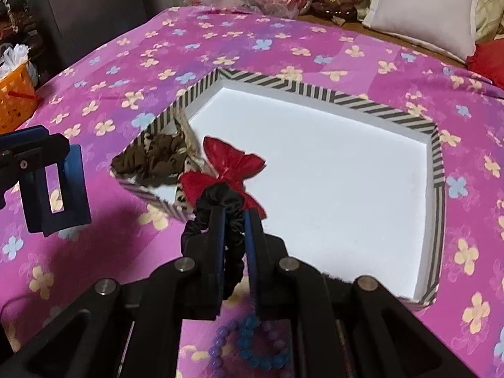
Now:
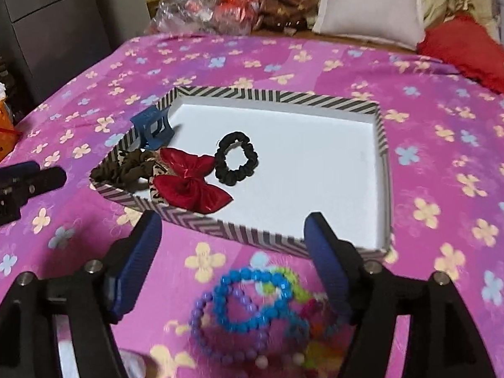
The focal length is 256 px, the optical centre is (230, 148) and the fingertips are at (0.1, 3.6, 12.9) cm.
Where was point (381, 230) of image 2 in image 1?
[424, 273]
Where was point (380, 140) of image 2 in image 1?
[437, 167]
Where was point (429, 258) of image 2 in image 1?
[460, 307]
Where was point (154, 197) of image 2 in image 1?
[178, 199]
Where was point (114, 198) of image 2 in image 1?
[136, 193]
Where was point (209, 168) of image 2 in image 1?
[253, 171]
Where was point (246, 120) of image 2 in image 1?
[293, 117]
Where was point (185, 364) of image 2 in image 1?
out of view
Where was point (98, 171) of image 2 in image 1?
[122, 162]
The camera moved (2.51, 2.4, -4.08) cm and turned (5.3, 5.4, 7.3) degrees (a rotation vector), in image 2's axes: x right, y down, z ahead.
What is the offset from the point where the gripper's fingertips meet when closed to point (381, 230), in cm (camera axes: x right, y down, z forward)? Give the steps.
Match in image 1: (424, 273)
Lens distortion: too large to triangulate
Depth ≈ 19.9 cm
Right of the camera ≈ 14.1 cm
Down from the camera ≈ 7.7 cm
Offset = (right, down, depth) - fingertips = (14.1, 7.7, 19.9) - (0.1, 3.6, 12.9) = (14.0, 4.1, 7.0) cm
If I closed now, would that point be between the fingertips? no
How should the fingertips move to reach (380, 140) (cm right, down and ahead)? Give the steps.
Match in image 1: (437, 167)
Lens distortion: significant, but it mostly cancels in the depth
With the camera's turn undone = (437, 167) rotated by (-5.3, -5.4, -7.3) degrees = (403, 165)
Parallax in y = 165 - 140 = 25 px
Pixels from centre = 165 - 148 = 17 px
Depth = (focal length × move down - pixels from centre × move ahead) / parallax = (256 × 2.4 - 17 × (-4.08)) / 25 = (614.4 - (-69.36)) / 25 = 683.76 / 25 = 27.4 cm
Right of the camera ≈ 18.5 cm
Down from the camera ≈ -1.1 cm
Offset = (right, down, depth) - fingertips = (18.5, -1.1, 27.4) - (0.1, 3.6, 12.9) = (18.4, -4.7, 14.5) cm
If I closed now, would that point be between the fingertips? no
